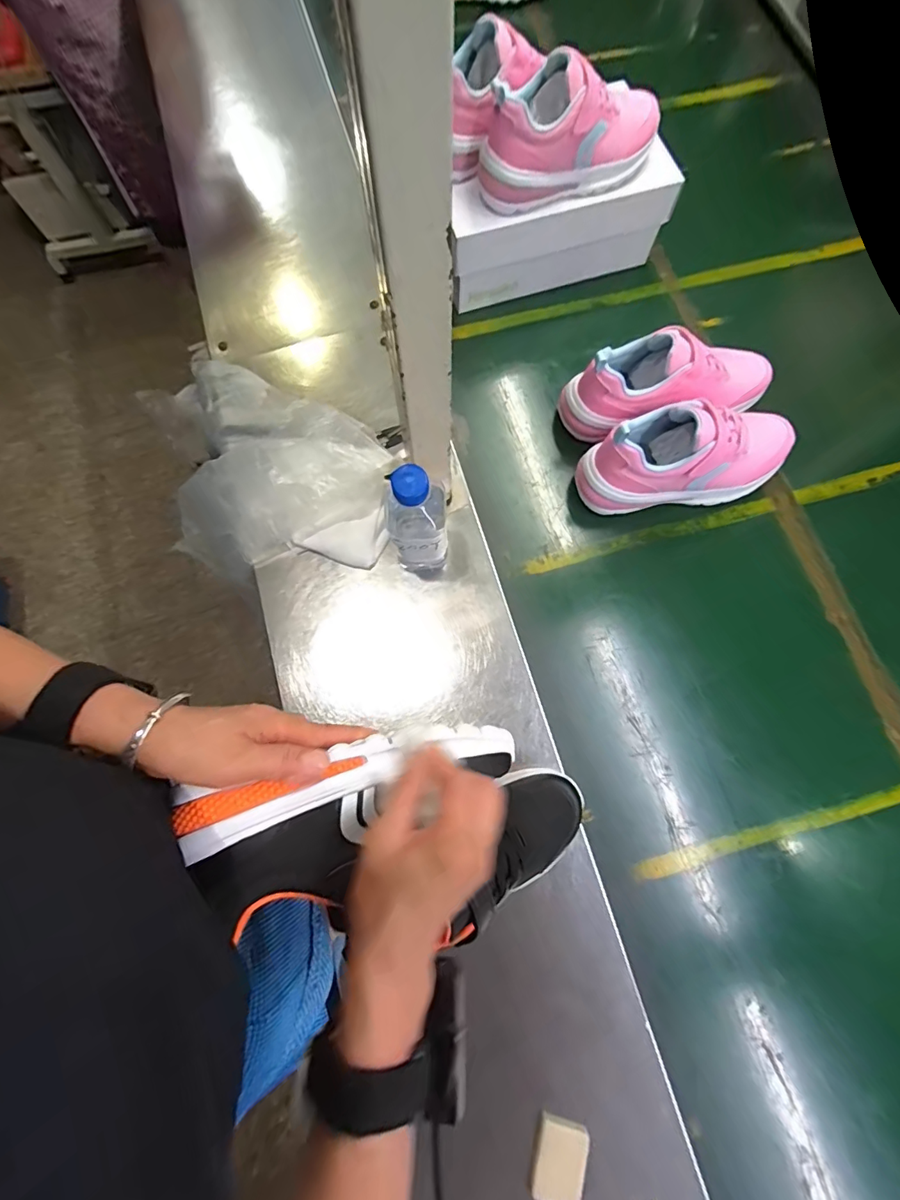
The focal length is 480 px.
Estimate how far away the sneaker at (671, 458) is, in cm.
55.0
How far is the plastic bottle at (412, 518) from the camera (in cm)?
47.6
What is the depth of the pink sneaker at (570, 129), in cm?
52.1
